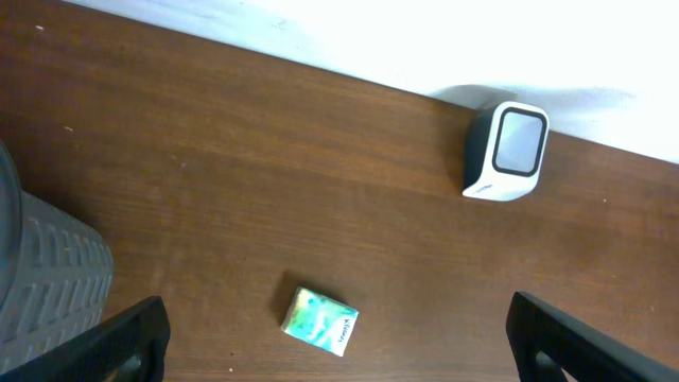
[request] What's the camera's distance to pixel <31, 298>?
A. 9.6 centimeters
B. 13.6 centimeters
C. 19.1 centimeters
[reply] C. 19.1 centimeters
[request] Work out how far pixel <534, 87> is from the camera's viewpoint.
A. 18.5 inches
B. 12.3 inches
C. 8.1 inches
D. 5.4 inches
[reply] A. 18.5 inches
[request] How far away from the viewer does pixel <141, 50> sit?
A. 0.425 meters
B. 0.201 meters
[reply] A. 0.425 meters
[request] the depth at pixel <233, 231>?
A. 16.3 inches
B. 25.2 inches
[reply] A. 16.3 inches
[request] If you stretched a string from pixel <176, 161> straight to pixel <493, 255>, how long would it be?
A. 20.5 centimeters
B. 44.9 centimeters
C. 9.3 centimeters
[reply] B. 44.9 centimeters
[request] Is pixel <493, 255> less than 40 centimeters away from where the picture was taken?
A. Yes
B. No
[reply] B. No
